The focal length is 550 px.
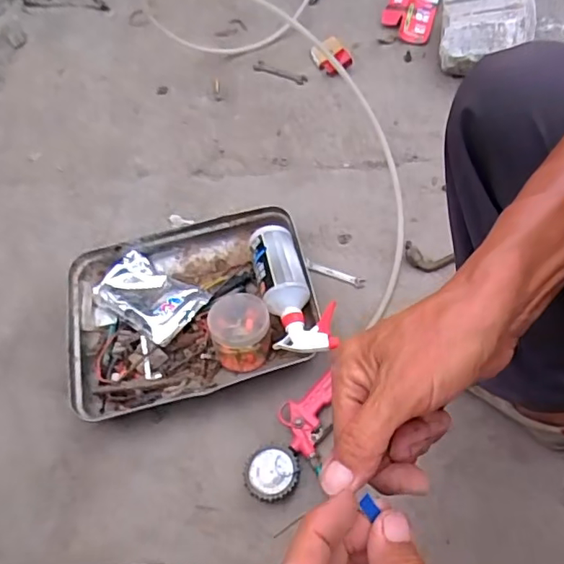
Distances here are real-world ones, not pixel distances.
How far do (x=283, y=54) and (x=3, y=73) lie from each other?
0.63 m

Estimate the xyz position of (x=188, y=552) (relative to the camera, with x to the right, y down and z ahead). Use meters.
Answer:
(-0.112, 0.339, 0.718)

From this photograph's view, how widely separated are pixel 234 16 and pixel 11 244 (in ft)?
2.24

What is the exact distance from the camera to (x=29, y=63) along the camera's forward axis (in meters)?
1.26

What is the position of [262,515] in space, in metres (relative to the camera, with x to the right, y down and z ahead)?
(-0.020, 0.303, 0.728)

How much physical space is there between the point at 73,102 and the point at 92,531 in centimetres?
83.5

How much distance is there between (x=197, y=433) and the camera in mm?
797

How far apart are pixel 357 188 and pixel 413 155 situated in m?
0.13

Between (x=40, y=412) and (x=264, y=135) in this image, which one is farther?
(x=264, y=135)

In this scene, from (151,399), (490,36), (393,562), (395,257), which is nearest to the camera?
(393,562)

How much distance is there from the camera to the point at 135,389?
2.651 feet

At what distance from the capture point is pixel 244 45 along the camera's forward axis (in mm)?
1242

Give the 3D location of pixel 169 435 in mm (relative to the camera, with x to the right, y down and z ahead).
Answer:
(-151, 214, 803)

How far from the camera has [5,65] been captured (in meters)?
1.31

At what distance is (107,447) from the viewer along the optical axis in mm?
808

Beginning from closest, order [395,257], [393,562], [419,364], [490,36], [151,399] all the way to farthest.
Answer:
[393,562]
[419,364]
[151,399]
[395,257]
[490,36]

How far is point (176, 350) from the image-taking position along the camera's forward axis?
2.794ft

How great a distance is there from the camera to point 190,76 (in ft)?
3.88

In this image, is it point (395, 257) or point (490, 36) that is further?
point (490, 36)

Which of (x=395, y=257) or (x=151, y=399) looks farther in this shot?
(x=395, y=257)

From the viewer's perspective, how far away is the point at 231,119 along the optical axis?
1.13 meters

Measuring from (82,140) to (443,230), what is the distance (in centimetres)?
74.2
